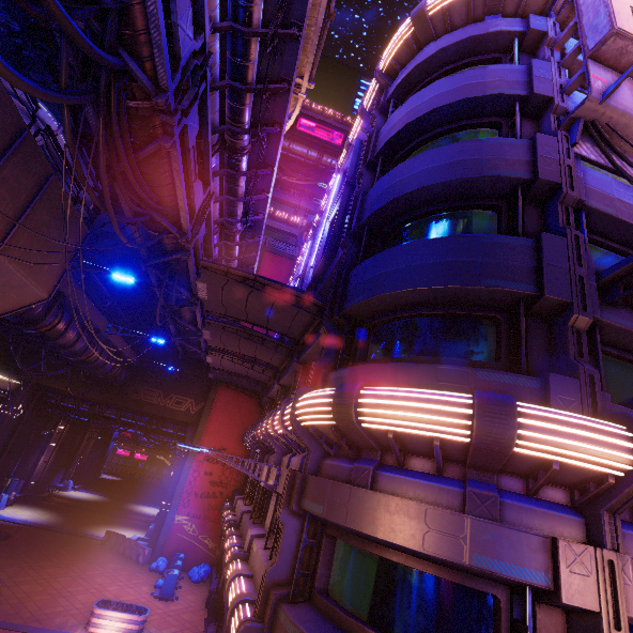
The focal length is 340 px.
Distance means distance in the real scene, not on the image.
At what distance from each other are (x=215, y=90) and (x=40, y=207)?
234 inches

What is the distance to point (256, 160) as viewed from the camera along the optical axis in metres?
13.5

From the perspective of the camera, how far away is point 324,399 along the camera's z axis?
6.83 m

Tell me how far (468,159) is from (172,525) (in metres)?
27.1

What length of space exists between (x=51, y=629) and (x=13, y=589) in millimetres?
3939

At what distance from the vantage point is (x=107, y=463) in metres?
63.5

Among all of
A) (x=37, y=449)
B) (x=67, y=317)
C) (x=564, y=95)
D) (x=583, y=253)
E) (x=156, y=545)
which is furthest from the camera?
(x=37, y=449)

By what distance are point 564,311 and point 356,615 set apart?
6.63 m

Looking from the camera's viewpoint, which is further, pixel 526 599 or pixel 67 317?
pixel 67 317

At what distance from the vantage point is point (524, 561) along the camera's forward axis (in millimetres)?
4825

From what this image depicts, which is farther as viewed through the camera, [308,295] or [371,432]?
[308,295]

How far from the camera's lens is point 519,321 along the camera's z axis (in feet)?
21.7

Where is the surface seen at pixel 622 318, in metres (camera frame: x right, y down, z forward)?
(6.19, 0.04, 7.08)

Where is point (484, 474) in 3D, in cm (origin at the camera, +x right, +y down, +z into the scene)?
(271, 255, 555)

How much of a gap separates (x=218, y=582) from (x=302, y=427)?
1677 centimetres

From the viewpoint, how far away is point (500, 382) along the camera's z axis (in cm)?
593

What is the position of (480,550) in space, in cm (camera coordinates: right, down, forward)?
(236, 338, 494)

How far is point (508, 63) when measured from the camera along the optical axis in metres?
10.5

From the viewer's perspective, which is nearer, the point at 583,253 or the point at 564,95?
the point at 583,253

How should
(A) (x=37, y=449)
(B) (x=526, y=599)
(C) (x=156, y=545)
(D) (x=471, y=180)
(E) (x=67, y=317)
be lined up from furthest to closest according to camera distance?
1. (A) (x=37, y=449)
2. (C) (x=156, y=545)
3. (E) (x=67, y=317)
4. (D) (x=471, y=180)
5. (B) (x=526, y=599)

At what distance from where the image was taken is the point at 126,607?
14456 millimetres

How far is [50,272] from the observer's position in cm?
1050

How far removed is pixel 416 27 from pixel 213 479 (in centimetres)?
2770
